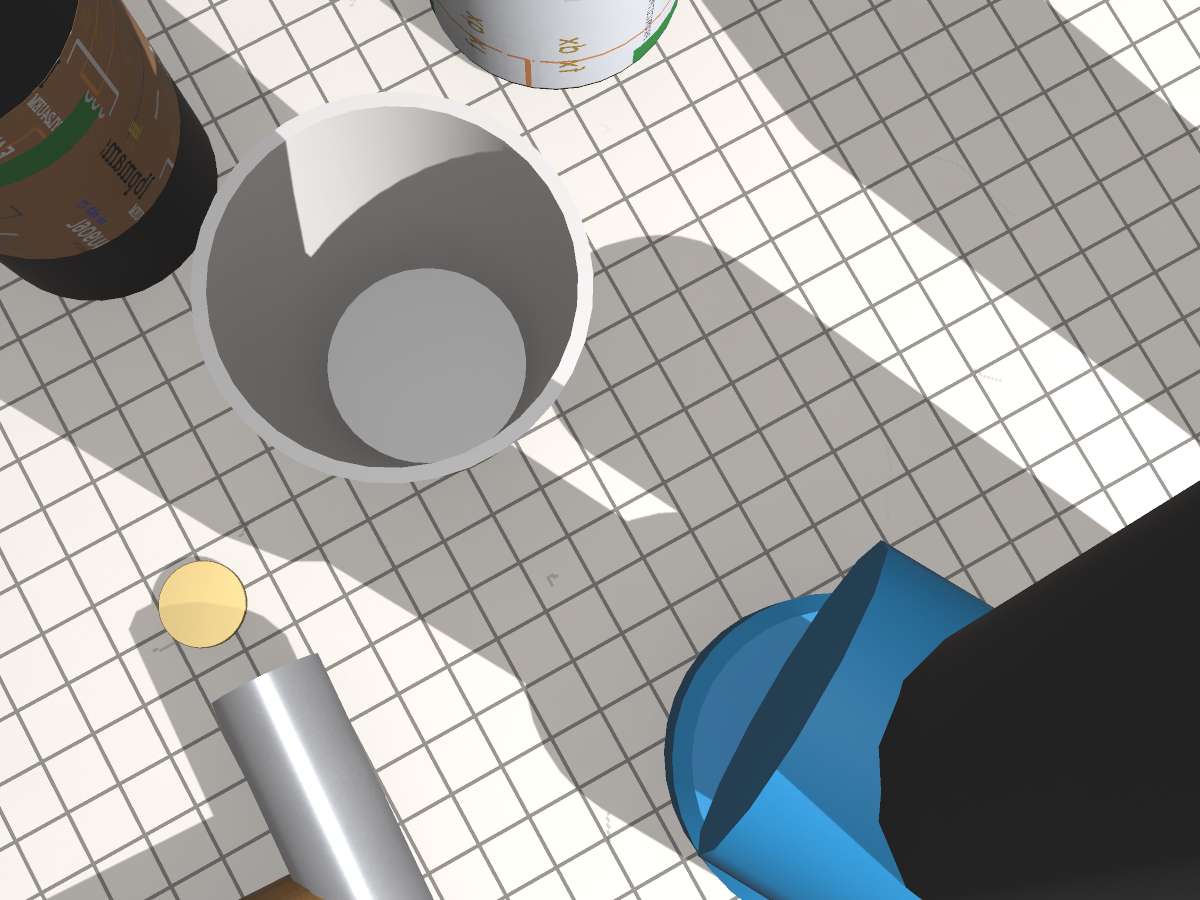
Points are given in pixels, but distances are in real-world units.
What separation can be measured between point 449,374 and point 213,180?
77 millimetres

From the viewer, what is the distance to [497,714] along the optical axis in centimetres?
37.7

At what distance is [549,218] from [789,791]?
0.466 ft

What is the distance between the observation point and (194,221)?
1.250 ft

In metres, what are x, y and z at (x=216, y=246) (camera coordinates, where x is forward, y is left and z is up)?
(0.307, 0.075, 0.040)

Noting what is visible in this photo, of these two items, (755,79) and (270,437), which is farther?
(755,79)

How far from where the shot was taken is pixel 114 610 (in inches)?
14.90

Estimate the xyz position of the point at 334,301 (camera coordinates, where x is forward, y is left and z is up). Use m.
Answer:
(0.377, 0.064, 0.036)

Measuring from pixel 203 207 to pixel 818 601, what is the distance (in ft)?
0.579

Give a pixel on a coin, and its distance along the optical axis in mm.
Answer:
(202, 604), 377 mm

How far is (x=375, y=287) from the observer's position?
387 millimetres

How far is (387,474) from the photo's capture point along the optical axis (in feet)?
0.983

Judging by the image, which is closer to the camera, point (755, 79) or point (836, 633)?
point (836, 633)

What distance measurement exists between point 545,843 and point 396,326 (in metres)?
0.130

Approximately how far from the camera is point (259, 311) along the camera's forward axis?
334 mm

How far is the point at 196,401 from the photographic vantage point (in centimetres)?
38.6

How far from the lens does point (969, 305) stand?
1.295 ft

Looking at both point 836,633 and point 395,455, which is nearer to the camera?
point 836,633
